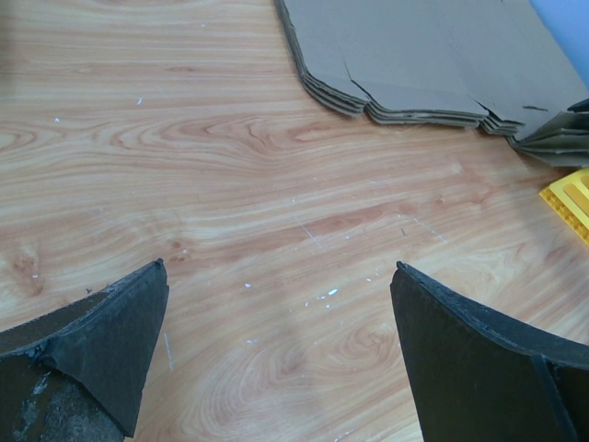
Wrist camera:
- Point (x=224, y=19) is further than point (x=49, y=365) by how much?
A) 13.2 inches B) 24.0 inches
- A) 13.2 inches
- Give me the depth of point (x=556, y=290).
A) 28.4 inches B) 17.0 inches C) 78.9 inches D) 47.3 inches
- B) 17.0 inches
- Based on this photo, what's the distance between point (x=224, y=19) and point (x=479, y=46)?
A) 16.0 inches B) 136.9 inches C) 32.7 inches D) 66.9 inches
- A) 16.0 inches
